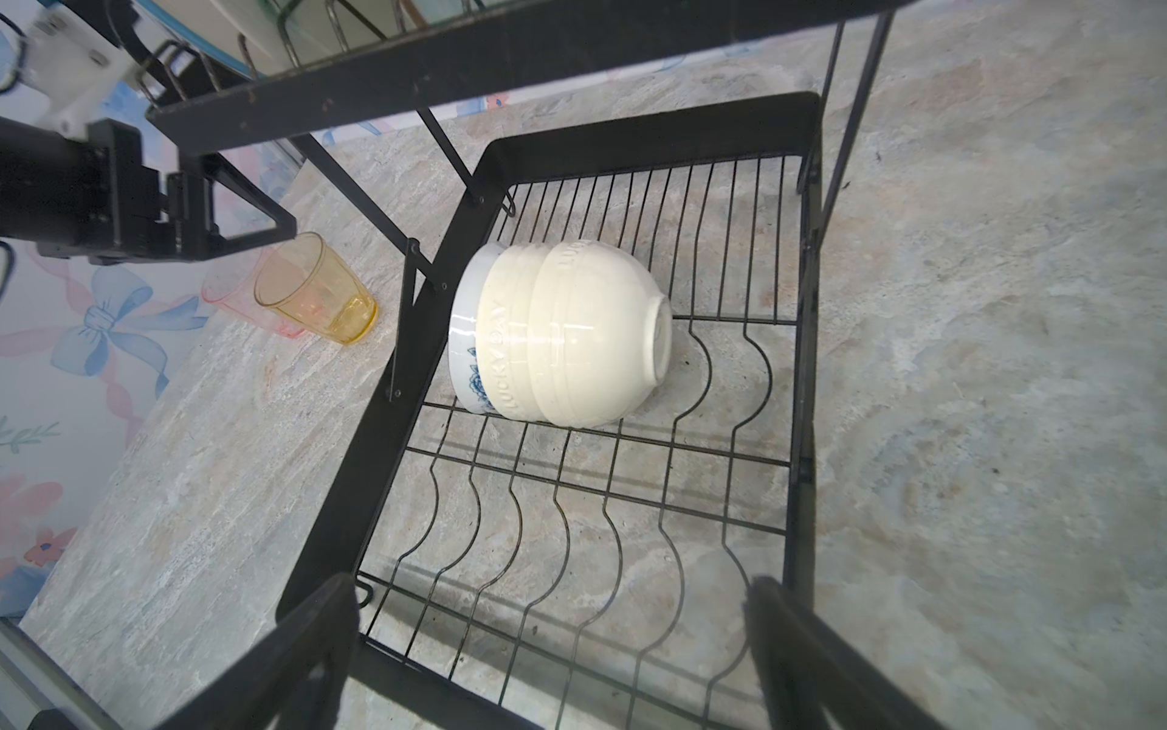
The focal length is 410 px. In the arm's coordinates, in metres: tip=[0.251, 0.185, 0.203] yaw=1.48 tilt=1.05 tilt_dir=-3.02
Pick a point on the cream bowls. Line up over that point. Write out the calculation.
Cream bowls: at (569, 329)
Spot straight below the gripper: (657, 615)
Error right in the image ≈ -0.014 m
Error up in the image ≈ 0.123 m
Image right, in the arm's axes = (cos(yaw), sin(yaw)) = (cos(1.48), sin(1.48)) = (0.091, 0.996)
Image up, in the arm's axes = (-sin(yaw), cos(yaw)) = (-0.996, 0.091)
Move = error right × image right + error up × image up = -0.014 × (0.091, 0.996) + 0.123 × (-0.996, 0.091) = (-0.124, -0.003) m
New position = tip + move = (0.251, 0.185) + (-0.124, -0.003) = (0.127, 0.182) m
Length of the move = √((-0.124)² + (-0.003)²) = 0.124 m
Already lined up (within 0.02 m)? 0.124 ≥ 0.02, so no
